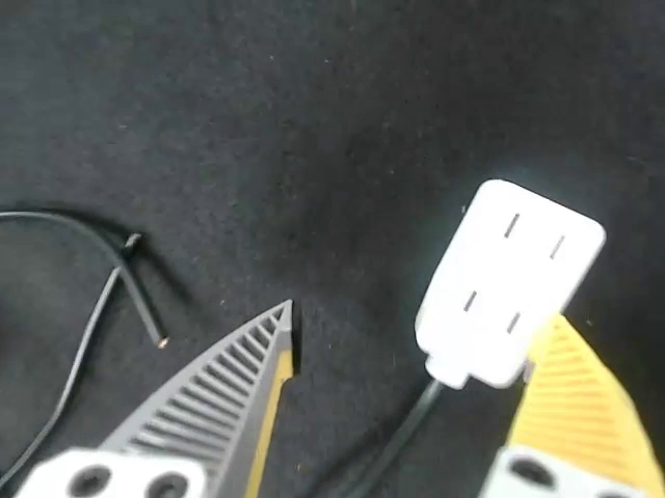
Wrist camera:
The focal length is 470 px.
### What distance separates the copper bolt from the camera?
There isn't a copper bolt in this view.

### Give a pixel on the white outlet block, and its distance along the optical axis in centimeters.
(509, 280), 12.1 cm

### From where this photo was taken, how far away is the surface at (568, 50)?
13.4 cm

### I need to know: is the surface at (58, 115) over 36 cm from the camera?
No

